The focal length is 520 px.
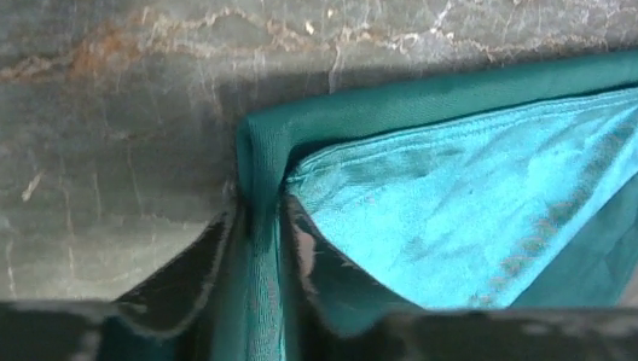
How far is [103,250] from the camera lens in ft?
0.443

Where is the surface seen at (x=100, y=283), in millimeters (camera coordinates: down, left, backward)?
(28, 60, -140)

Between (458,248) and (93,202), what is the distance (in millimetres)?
149

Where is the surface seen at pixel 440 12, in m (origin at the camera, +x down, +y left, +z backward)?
(-0.049, -0.035, -0.154)

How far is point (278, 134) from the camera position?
0.465 feet

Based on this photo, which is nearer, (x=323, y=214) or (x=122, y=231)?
(x=122, y=231)

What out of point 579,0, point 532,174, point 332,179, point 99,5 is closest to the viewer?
point 99,5

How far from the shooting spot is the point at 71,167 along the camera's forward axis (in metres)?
0.119

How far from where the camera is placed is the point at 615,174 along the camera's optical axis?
246 millimetres

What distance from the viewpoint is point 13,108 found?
10.5 centimetres

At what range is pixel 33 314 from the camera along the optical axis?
0.106 feet

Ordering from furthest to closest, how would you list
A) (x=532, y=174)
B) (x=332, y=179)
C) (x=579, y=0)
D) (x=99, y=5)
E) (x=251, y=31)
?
(x=532, y=174) → (x=579, y=0) → (x=332, y=179) → (x=251, y=31) → (x=99, y=5)

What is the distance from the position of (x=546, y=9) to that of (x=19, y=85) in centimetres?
16.1

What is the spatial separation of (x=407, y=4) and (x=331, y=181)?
5.7cm

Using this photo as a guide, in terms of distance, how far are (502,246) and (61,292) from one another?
0.180 meters

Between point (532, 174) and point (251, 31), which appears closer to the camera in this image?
point (251, 31)

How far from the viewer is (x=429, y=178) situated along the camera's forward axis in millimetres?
186

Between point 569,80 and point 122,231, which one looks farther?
point 569,80

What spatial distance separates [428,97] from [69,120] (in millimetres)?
105

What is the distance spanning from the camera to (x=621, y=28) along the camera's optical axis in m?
0.205

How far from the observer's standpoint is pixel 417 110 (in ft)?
0.543

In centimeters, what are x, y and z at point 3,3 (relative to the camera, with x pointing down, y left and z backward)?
(-3.5, 6.2, -9.5)
